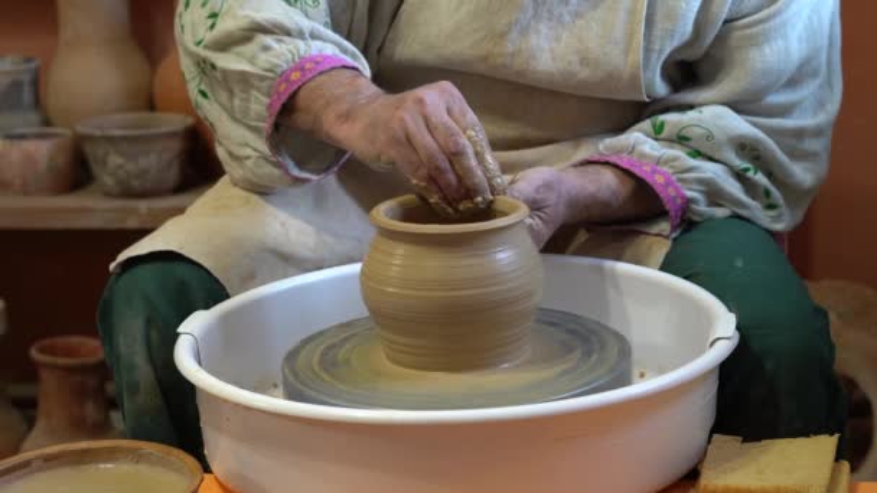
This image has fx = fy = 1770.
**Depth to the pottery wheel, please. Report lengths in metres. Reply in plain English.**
Close to 1.45 m.

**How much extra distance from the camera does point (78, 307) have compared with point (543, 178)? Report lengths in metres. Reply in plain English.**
Just about 1.03 m.

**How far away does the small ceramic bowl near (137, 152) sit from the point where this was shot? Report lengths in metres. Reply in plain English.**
Depth: 2.30 m.

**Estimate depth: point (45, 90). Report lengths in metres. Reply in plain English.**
The camera is 2.52 m from point (45, 90).

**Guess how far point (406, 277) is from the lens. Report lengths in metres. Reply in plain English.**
Point (406, 277) sits about 1.44 m away.

